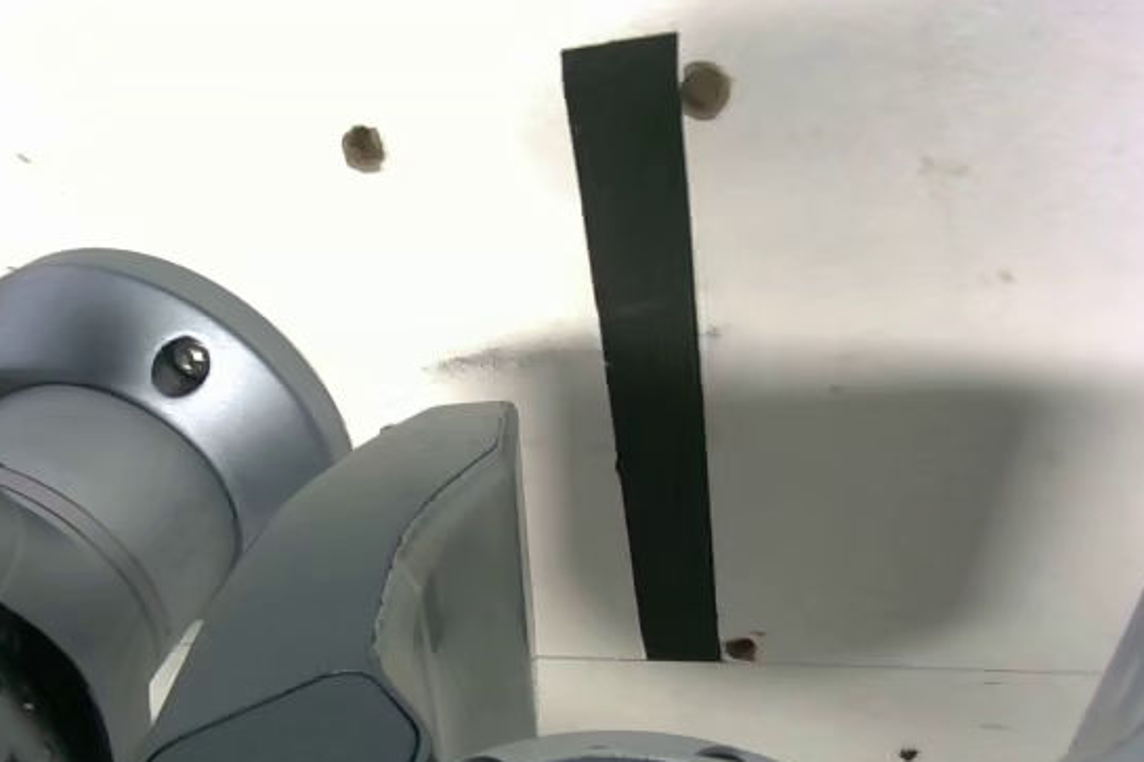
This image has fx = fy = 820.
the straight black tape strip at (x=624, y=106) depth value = 14.4 centimetres.
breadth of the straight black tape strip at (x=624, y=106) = 1.9 centimetres.
